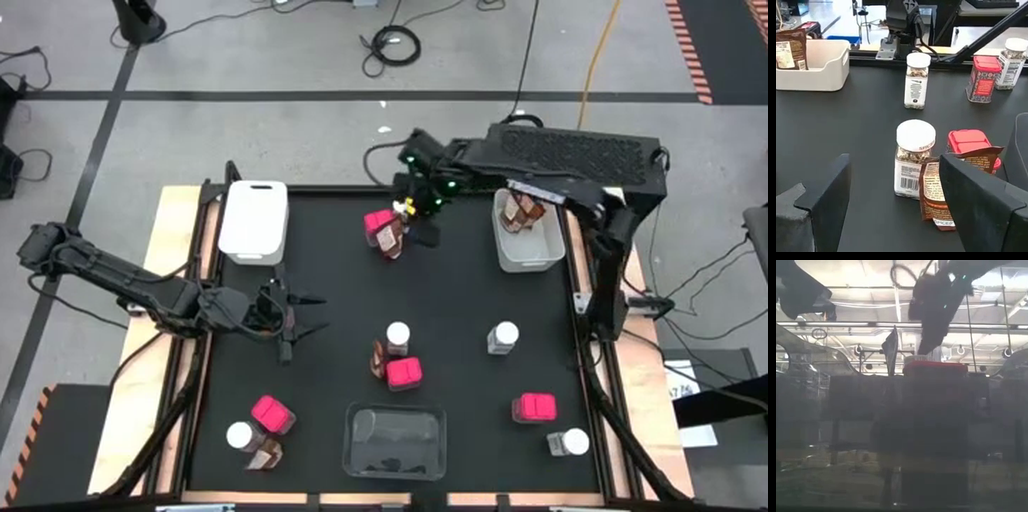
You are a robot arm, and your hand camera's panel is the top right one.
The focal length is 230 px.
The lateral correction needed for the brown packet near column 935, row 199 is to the right.
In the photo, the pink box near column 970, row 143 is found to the right of the gripper.
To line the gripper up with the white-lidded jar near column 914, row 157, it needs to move 0.037 meters right.
